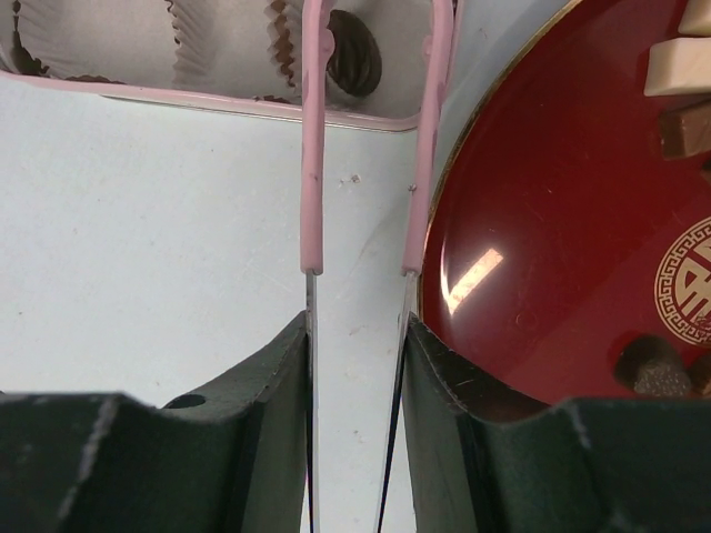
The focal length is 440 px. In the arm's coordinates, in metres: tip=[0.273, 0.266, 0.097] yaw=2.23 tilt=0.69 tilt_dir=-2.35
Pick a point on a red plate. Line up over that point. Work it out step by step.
Red plate: pixel (569, 244)
Where the gripper would land: (376, 270)
Error right in the image ≈ 0.094 m
Error up in the image ≈ 0.014 m
Image right, in the arm's axes = (cos(yaw), sin(yaw)) = (cos(2.23), sin(2.23)) = (-0.612, 0.790)
Image up, in the arm's axes = (-sin(yaw), cos(yaw)) = (-0.790, -0.612)
Move = error right · image right + error up · image up = 0.094 · (-0.612, 0.790) + 0.014 · (-0.790, -0.612) = (-0.069, 0.066) m
Target = tip + move = (0.273, 0.266) + (-0.069, 0.066) = (0.204, 0.332) m
Distance to move = √((-0.069)² + 0.066²) = 0.095 m
Lined up already (within 0.02 m)? 0.095 ≥ 0.02, so no
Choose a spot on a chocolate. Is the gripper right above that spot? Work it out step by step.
Chocolate: pixel (684, 127)
Where the gripper would land: (376, 270)
Error right in the image ≈ 0.130 m
Error up in the image ≈ 0.066 m
Image right, in the arm's axes = (cos(yaw), sin(yaw)) = (cos(2.23), sin(2.23)) = (-0.612, 0.790)
Image up, in the arm's axes = (-sin(yaw), cos(yaw)) = (-0.790, -0.612)
Move = error right · image right + error up · image up = 0.130 · (-0.612, 0.790) + 0.066 · (-0.790, -0.612) = (-0.132, 0.062) m
Target = tip + move = (0.273, 0.266) + (-0.132, 0.062) = (0.141, 0.328) m
Distance to move = √((-0.132)² + 0.062²) = 0.146 m
Lined up (within 0.02 m)? 0.146 ≥ 0.02, so no
